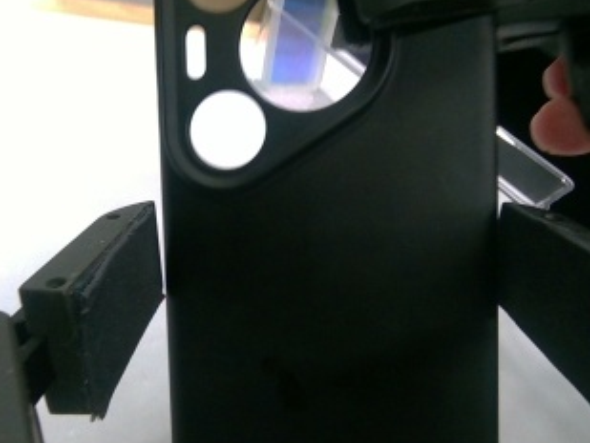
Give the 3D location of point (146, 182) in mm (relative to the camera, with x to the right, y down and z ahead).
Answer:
(-85, -22, 232)

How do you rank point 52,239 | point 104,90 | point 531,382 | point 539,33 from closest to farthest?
point 539,33 → point 52,239 → point 531,382 → point 104,90

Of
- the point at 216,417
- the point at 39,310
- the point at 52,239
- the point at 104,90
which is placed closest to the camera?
the point at 39,310

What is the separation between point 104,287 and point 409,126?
0.220ft

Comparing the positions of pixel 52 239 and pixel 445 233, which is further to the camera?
pixel 52 239

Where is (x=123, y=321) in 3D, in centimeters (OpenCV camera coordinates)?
(-3.2, 1.9, 7.6)

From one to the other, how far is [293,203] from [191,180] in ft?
0.072

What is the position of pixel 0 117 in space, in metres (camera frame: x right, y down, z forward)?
(-0.164, -0.058, 0.224)

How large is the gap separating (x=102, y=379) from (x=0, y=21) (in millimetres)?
330

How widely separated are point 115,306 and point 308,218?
41mm

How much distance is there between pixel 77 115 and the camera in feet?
0.822

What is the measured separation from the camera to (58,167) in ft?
0.705

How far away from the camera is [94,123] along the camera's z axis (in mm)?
251

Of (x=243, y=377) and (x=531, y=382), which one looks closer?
(x=243, y=377)

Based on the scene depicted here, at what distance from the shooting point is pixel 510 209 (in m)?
0.089

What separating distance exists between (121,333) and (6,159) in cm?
18.0

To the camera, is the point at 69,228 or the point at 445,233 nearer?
the point at 445,233

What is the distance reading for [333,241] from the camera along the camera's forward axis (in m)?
0.088

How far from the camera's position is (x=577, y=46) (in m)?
0.117

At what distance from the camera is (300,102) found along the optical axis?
15.22 inches

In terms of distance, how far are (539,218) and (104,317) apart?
8.3cm

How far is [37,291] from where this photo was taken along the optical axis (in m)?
0.061

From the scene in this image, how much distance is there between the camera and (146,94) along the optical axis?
29.7 centimetres
